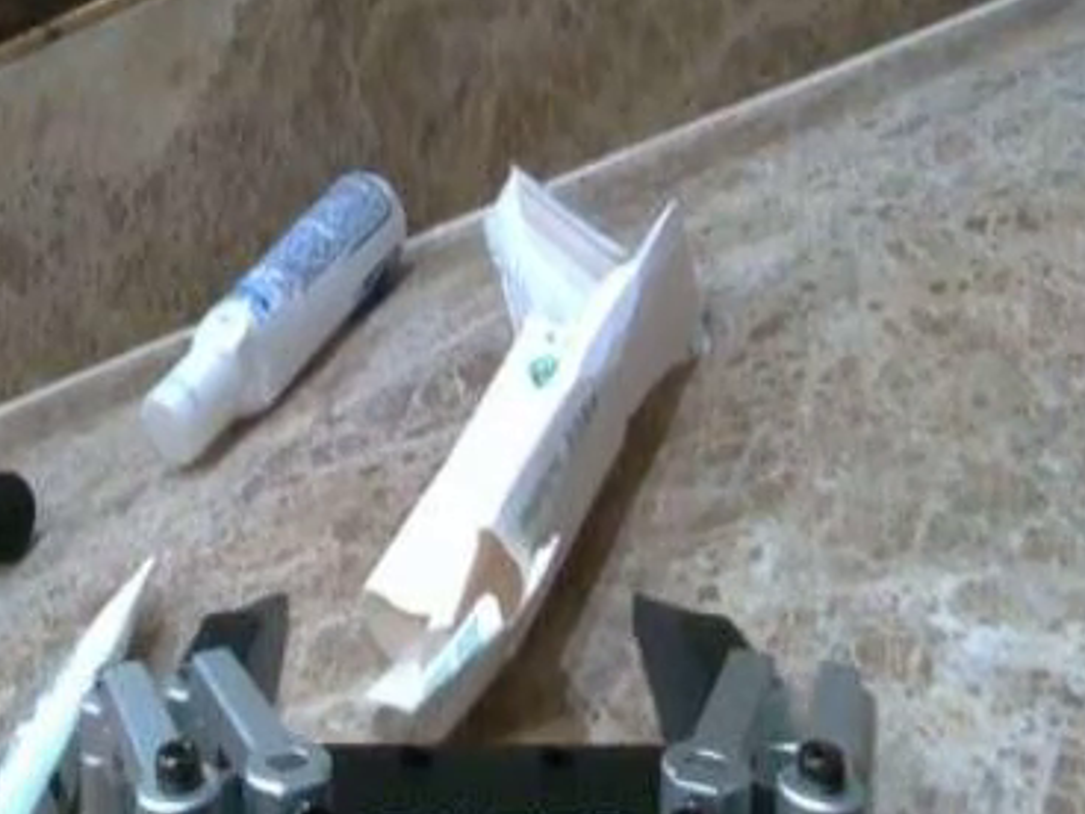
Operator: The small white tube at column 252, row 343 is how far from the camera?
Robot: 0.382 m.
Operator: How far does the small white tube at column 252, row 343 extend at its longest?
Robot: 0.137 m.
